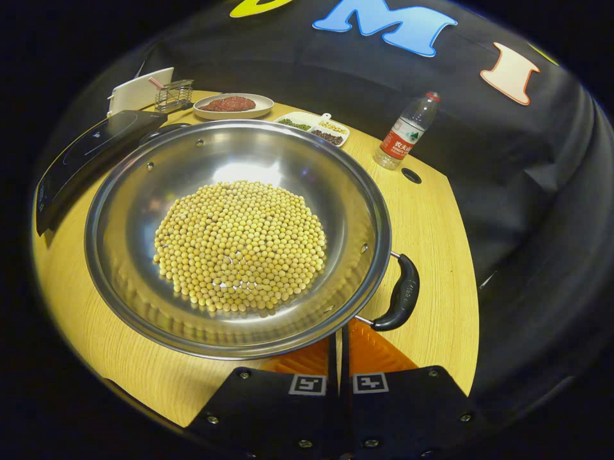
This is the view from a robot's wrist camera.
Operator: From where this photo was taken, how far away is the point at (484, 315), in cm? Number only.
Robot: 40.8
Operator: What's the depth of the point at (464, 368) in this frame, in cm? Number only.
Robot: 14.0
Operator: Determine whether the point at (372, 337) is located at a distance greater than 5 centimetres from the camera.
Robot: yep
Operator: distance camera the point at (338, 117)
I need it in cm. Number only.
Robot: 49.9
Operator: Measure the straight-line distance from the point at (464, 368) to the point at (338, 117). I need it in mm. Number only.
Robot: 682
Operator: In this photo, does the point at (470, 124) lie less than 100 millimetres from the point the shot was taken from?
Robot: nope
